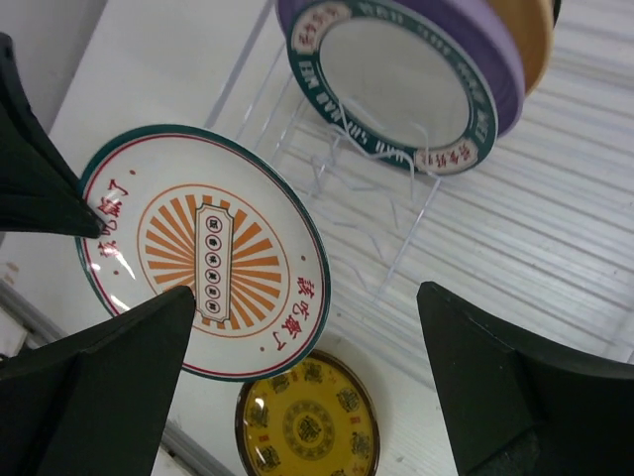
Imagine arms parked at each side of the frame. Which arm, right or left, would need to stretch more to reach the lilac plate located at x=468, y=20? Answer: Left
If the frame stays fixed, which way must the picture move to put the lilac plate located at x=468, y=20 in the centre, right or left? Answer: Left
